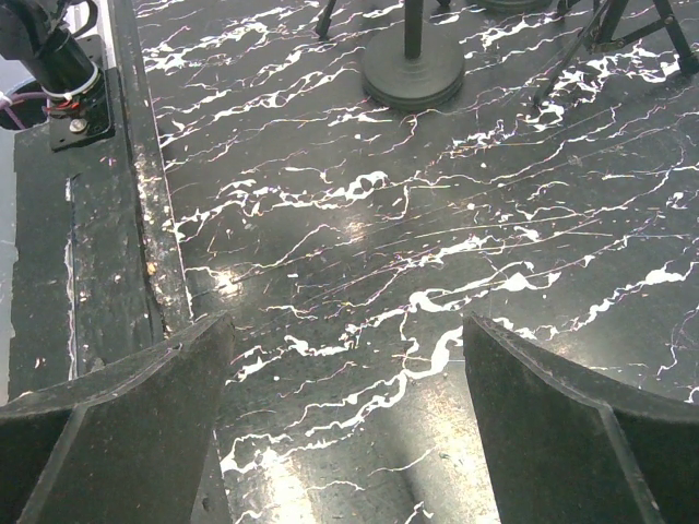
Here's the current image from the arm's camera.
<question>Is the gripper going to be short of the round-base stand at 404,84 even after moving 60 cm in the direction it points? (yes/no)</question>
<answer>no</answer>
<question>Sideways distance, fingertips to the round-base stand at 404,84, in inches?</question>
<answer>2.3 to the right</answer>
